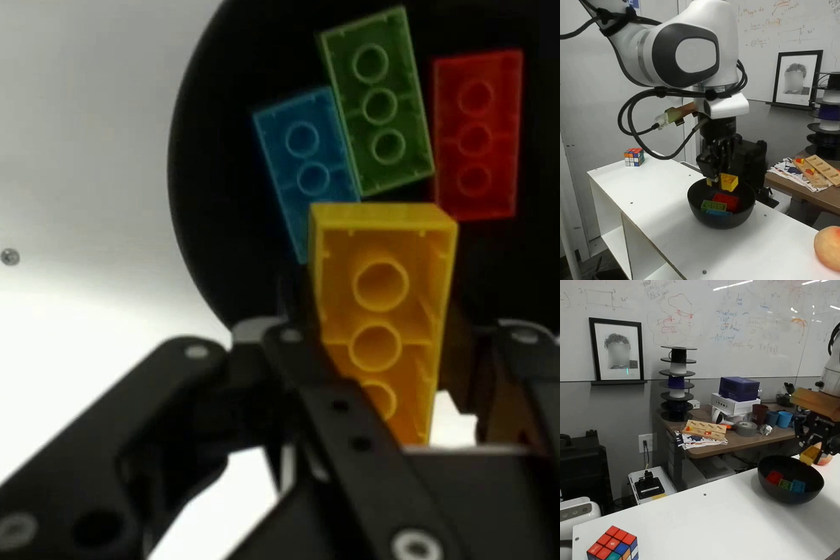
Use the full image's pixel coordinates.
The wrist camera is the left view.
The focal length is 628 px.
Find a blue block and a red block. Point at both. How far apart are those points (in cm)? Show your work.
Blue block: pixel (303, 148), depth ≈ 22.8 cm
Red block: pixel (478, 134), depth ≈ 23.2 cm
Gap across the image ≈ 6.5 cm
Depth gap = 23.2 − 22.8 = 0.4 cm
Distance = √(gap across the image² + depth gap²) = √(6.5² + 0.4²) = 6.5 cm
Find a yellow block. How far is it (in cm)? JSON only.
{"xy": [379, 257], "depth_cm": 14.9}
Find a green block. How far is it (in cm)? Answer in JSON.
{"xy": [379, 100], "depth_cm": 22.9}
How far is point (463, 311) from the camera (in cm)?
14.7
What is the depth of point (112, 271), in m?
0.283
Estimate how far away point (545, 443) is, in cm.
9.0
